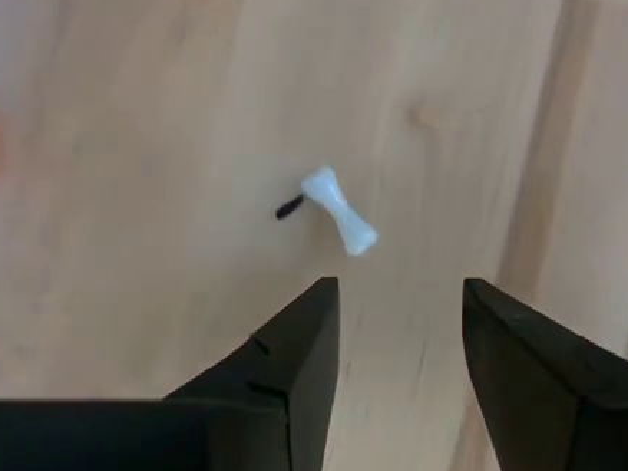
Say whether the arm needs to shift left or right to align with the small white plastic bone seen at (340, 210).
Left.

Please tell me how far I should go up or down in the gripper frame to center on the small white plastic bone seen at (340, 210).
0.015m up.

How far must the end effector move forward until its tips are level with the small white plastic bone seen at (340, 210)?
0.024m.

